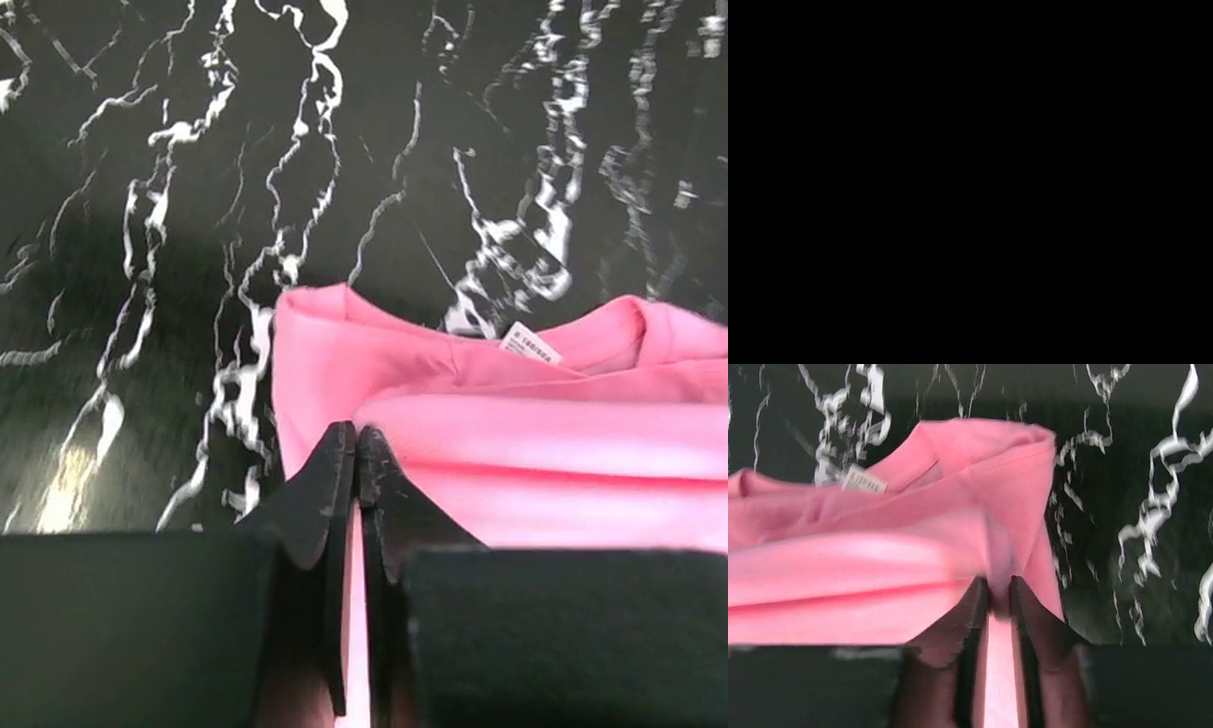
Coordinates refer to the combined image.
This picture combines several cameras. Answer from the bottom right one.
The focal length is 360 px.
I need to know whether the pink t-shirt at pixel x=872, y=561 is less than 1 in from the hand's fingertips. -> No
